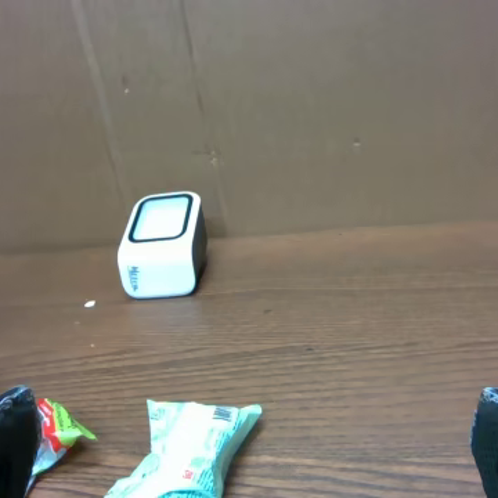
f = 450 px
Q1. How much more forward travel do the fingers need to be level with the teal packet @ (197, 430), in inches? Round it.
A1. 6 in

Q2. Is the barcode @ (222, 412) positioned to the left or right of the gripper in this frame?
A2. left

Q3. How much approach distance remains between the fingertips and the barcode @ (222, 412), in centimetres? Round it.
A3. 16 cm

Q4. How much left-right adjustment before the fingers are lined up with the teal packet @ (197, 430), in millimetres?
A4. left 37 mm

